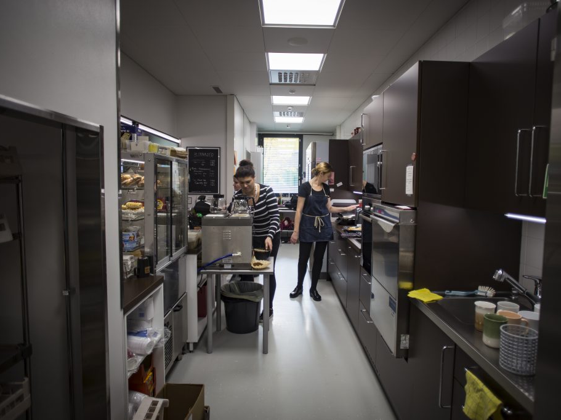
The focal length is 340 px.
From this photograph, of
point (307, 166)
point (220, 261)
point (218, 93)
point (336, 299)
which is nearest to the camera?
point (220, 261)

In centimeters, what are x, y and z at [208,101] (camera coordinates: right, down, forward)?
(-116, -176, 548)

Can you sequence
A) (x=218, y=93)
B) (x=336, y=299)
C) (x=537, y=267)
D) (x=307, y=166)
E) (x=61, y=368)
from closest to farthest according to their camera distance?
1. (x=61, y=368)
2. (x=537, y=267)
3. (x=336, y=299)
4. (x=218, y=93)
5. (x=307, y=166)

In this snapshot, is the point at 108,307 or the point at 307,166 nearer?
the point at 108,307

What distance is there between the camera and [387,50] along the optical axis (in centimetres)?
335

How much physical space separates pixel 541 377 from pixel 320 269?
11.2 feet

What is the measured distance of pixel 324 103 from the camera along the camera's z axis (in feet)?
18.8

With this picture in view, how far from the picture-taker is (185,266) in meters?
2.74

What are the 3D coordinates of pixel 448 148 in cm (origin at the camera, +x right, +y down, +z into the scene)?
(87, -32, 170)

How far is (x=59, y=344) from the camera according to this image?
1.31m

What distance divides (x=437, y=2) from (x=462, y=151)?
4.79ft

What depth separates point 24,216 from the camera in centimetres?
119

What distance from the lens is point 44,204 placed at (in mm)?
1236

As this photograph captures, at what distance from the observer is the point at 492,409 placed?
3.36 feet

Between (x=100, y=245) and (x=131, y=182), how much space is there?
110 centimetres

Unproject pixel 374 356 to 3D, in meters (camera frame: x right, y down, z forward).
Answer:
(0.69, 1.08, 2.44)

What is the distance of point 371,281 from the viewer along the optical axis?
7.92ft

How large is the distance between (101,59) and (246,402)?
208 cm

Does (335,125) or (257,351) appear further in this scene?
(335,125)

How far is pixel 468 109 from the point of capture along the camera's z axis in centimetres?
169

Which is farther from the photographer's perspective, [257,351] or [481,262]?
[257,351]

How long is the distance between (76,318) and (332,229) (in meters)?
3.23

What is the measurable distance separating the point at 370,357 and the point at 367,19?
8.93 ft
